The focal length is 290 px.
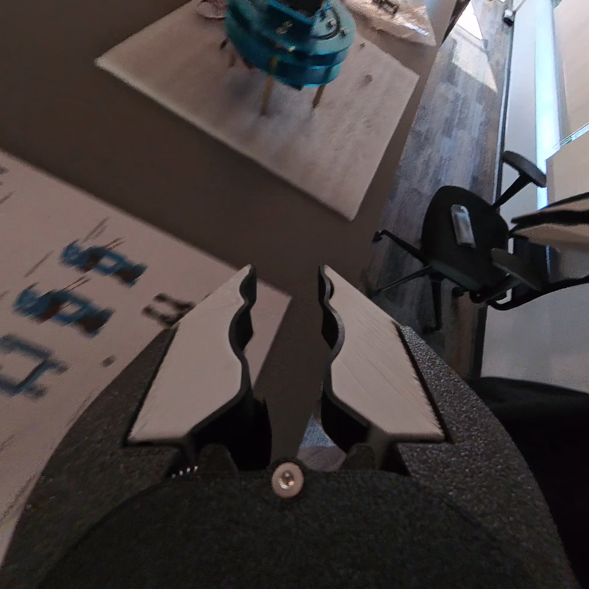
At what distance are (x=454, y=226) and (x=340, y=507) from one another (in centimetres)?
151.0

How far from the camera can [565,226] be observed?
26.7 cm

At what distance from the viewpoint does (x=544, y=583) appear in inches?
1.71

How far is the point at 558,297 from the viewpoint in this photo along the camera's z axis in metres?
1.448

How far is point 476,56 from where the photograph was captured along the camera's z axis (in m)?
3.185

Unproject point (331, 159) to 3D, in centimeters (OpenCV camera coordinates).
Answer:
(4.0, -14.6, 31.1)

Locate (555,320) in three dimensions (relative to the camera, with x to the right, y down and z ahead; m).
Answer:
(1.277, 0.132, 1.409)

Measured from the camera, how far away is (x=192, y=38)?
1.014ft

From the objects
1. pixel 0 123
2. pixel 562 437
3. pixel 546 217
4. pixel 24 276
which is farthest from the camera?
pixel 546 217

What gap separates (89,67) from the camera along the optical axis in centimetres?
25.9

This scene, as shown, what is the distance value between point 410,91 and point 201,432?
0.505 metres

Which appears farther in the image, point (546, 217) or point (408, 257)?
point (408, 257)

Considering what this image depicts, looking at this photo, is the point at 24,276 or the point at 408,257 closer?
the point at 24,276

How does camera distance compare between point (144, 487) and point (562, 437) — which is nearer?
point (144, 487)

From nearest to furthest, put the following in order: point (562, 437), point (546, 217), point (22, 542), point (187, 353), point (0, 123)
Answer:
1. point (22, 542)
2. point (187, 353)
3. point (0, 123)
4. point (562, 437)
5. point (546, 217)

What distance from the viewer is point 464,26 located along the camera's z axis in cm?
336.3

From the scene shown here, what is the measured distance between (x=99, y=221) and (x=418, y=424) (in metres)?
0.245

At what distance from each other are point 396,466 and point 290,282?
7.59 inches

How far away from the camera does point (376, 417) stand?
6.7 centimetres

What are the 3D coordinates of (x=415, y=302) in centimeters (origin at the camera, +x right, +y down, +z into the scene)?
(70.5, 4.9, 167.7)

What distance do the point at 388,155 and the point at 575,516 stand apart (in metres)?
0.378

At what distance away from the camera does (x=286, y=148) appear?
11.64 inches

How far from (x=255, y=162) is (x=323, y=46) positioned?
112 millimetres
